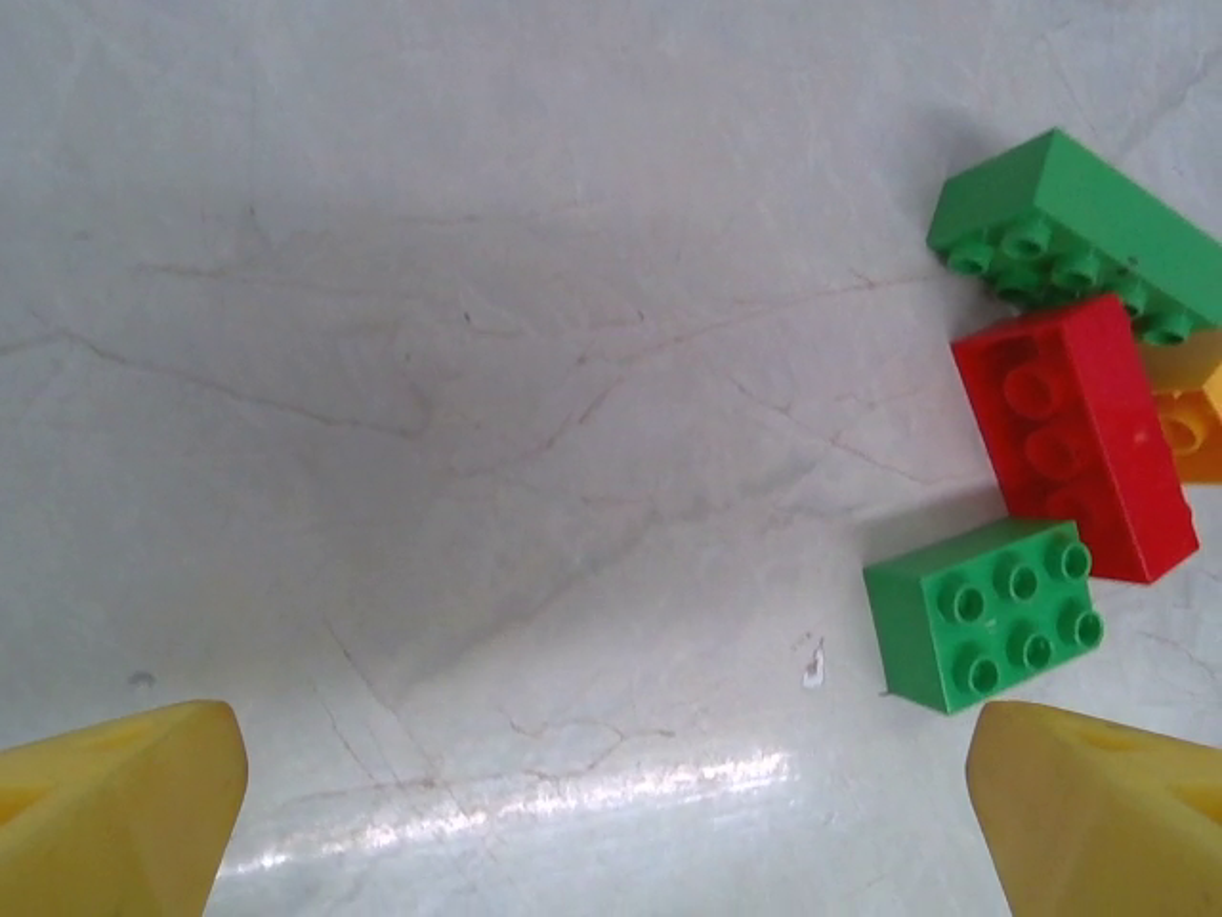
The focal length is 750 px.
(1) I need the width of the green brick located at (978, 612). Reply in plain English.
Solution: Something like 34 mm.
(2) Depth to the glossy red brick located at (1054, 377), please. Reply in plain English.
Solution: About 169 mm from the camera.
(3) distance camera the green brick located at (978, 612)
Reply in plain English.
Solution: Looks like 161 mm.
